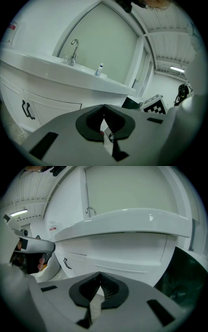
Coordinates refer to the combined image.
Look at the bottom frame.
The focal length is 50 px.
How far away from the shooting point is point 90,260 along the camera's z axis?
22.5 centimetres

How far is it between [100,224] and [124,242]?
85 mm

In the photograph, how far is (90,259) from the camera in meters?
0.221

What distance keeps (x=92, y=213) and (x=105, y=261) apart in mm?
894

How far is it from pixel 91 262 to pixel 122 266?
0.457 ft

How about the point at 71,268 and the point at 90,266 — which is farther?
the point at 71,268

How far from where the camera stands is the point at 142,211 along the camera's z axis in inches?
2.57

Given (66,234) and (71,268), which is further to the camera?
(71,268)

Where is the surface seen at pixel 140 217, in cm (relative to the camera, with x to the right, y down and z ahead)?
(7.3, -6.2, 7.2)

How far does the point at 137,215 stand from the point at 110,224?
0.060 m

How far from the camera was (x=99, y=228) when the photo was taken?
0.378ft

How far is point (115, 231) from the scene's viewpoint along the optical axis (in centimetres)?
10.5

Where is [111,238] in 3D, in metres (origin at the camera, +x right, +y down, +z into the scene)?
(0.028, -0.033, 0.154)

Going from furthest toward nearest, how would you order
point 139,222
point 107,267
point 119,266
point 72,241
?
point 72,241, point 107,267, point 119,266, point 139,222

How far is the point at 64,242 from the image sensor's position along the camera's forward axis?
287 millimetres

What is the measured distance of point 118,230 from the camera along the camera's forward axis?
0.100 metres

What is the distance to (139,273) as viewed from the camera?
0.501 ft

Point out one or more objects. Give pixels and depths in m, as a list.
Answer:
- drawer (127, 253): 0.150 m
